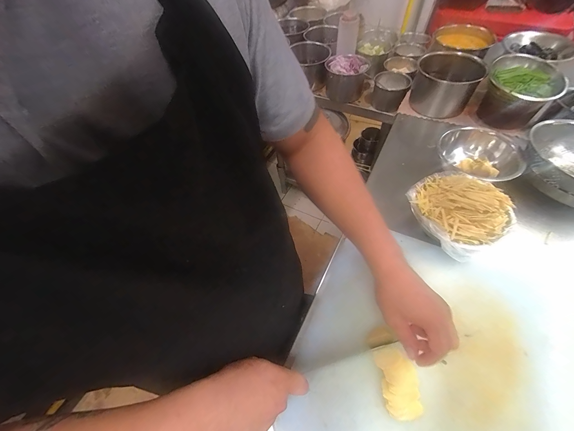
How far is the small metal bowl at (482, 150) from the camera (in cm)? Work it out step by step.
Endpoints: (438, 141), (526, 167)
True size ≈ 20.8 cm
Size in the image = √((526 − 438)² + (167 − 141)²) = 92 px
Focal length ≈ 250 px
Depth = focal length × true size / size in the image = 250 × 20.8 / 92 = 56.5 cm
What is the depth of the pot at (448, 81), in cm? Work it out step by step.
Endpoints: (414, 76), (486, 76)
True size ≈ 20.9 cm
Size in the image = 486 − 414 = 72 px
Depth = focal length × true size / size in the image = 250 × 20.9 / 72 = 72.6 cm
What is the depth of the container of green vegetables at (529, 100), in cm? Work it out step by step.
Endpoints: (485, 92), (565, 91)
True size ≈ 21.4 cm
Size in the image = √((565 − 485)² + (92 − 91)²) = 80 px
Depth = focal length × true size / size in the image = 250 × 21.4 / 80 = 66.9 cm
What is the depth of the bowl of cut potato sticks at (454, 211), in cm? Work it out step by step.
Endpoints: (435, 172), (489, 247)
True size ≈ 17.1 cm
Size in the image = √((489 − 435)² + (247 − 172)²) = 92 px
Depth = focal length × true size / size in the image = 250 × 17.1 / 92 = 46.5 cm
